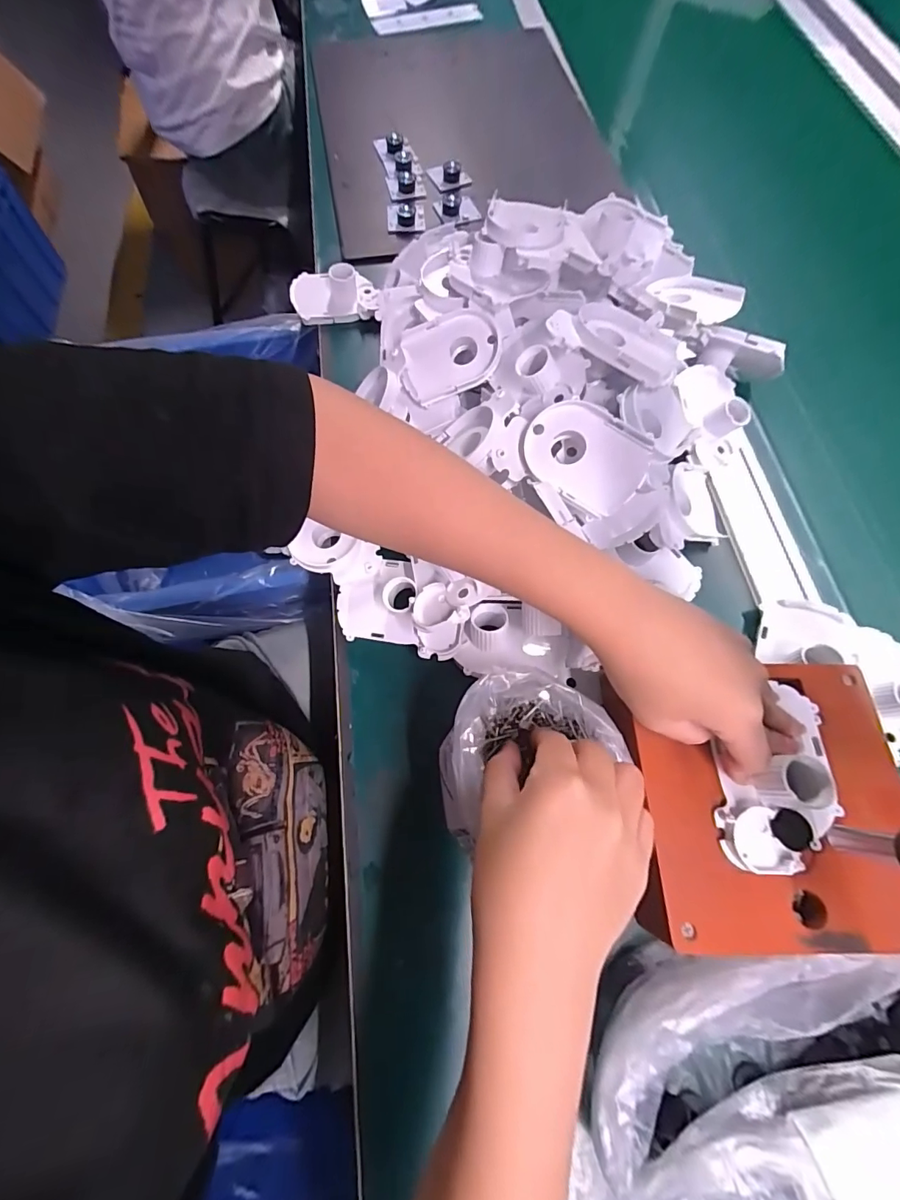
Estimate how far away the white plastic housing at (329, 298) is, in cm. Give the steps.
Edge pixels: (289, 295), (379, 295)
Real size ≈ 9.7 cm
Size in the image = 379 - 289 = 90 px
Focal length ≈ 470 px
Distance from the camera = focal length · real size / size in the image = 470 · 9.7 / 90 = 50.7 cm
